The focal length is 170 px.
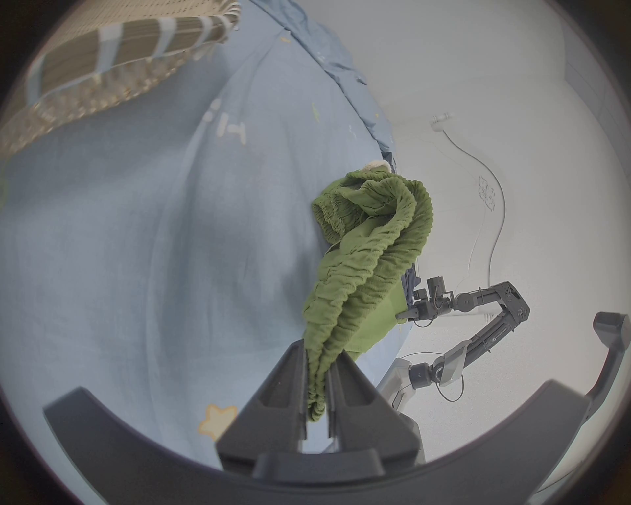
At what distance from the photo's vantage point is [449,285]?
0.80 m

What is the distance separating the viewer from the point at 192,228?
0.315 feet

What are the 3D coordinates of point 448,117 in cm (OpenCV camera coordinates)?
(100.0, -102.4, 86.1)

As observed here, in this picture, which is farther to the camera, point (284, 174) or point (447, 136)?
point (447, 136)

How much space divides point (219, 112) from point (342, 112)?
1.380ft

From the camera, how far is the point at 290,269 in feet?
0.55

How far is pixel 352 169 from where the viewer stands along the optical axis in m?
0.36

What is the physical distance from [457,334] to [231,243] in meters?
1.07

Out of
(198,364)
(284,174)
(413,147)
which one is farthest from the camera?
(413,147)

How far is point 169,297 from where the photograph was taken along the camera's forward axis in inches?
3.14

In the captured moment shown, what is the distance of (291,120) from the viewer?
0.20m

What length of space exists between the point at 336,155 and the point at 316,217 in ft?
0.56

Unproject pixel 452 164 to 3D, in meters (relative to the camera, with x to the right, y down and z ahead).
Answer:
(0.884, -0.575, 0.843)

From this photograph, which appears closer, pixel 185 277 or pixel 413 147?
pixel 185 277

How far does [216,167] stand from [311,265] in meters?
0.13

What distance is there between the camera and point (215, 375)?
3.60 inches

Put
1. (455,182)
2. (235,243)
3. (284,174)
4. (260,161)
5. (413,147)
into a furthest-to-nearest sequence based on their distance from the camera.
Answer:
(413,147), (455,182), (284,174), (260,161), (235,243)

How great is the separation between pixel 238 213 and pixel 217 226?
0.071 feet

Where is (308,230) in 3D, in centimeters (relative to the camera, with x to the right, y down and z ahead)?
(-0.8, -2.6, 19.6)

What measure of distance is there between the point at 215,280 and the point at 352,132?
20.14 inches

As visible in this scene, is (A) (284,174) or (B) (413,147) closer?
(A) (284,174)

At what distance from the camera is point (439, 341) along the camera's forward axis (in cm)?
68.7

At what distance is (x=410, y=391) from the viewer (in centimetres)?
41.2
